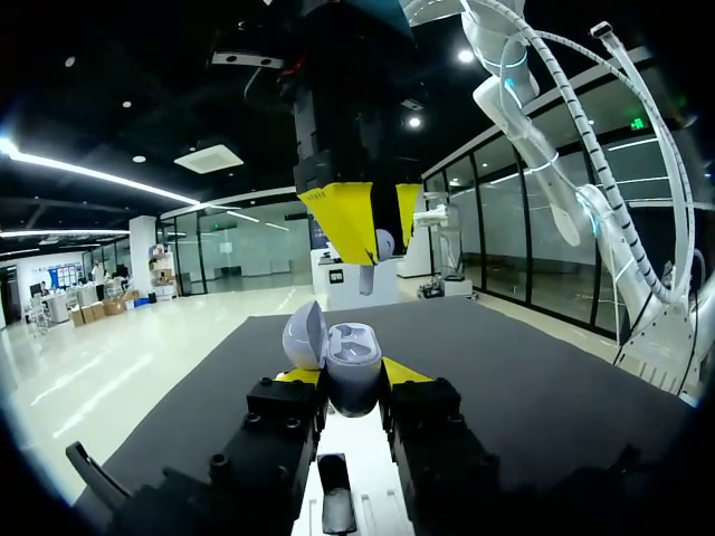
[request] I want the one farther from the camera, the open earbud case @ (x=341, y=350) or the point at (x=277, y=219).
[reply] The point at (x=277, y=219).
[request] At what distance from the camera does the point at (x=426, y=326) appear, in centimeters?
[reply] The depth is 49.4 cm.
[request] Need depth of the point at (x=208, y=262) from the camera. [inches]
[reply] Depth: 183.8 in.
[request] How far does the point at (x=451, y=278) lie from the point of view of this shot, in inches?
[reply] Roughly 116.6 in.
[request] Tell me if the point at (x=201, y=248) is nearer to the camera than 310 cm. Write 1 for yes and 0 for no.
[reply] 0
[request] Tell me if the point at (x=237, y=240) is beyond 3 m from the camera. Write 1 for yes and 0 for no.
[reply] 1
